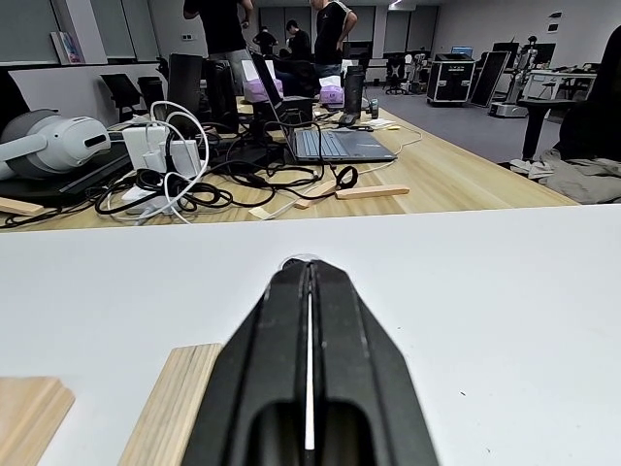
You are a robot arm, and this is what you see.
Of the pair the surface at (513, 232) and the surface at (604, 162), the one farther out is the surface at (604, 162).
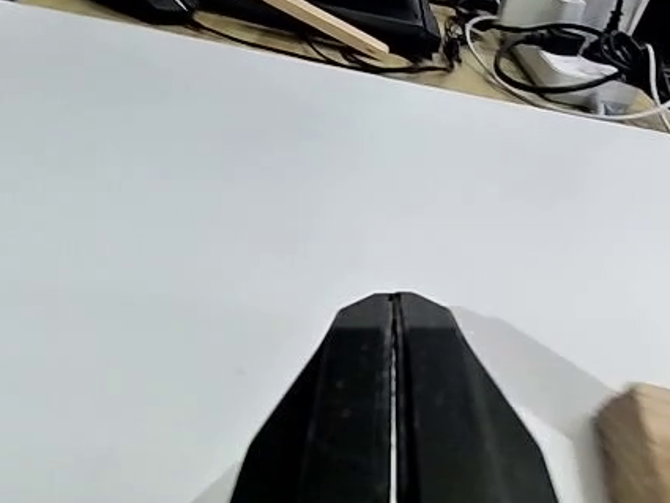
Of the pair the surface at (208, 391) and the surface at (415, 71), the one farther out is the surface at (415, 71).
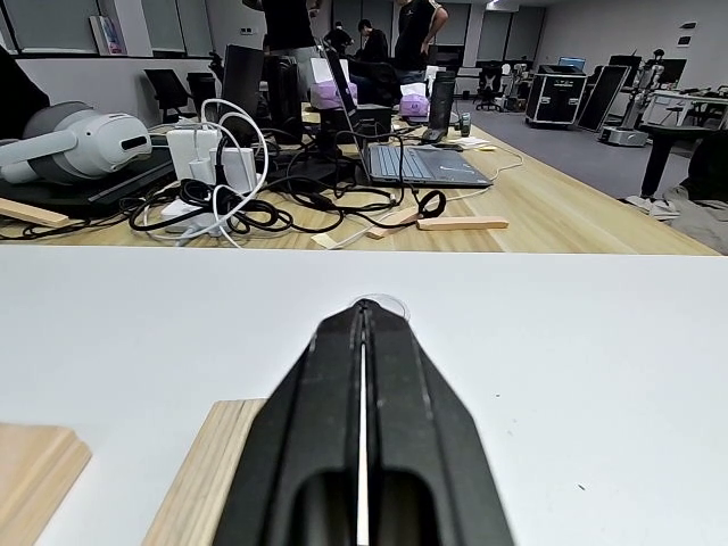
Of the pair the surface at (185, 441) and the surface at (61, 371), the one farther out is the surface at (61, 371).
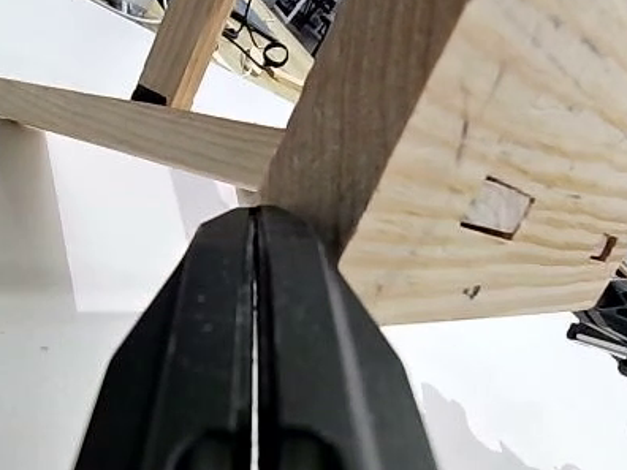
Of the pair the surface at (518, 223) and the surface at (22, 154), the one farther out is the surface at (22, 154).
